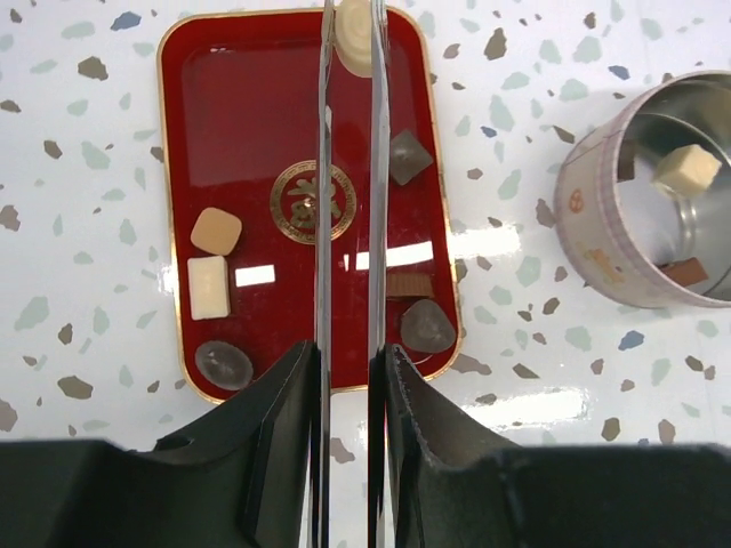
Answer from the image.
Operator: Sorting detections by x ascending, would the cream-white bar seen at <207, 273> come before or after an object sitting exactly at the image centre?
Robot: Before
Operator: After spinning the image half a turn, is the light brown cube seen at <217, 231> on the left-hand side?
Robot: No
